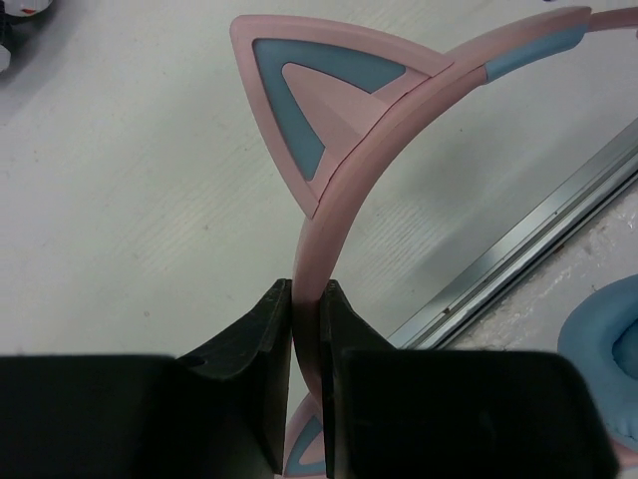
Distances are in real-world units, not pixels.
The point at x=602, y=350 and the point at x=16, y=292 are 387mm apart.
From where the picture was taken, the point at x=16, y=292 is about 305mm away.
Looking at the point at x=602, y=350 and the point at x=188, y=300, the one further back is the point at x=188, y=300.
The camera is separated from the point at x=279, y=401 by 97mm.
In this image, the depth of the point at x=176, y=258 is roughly 302mm.
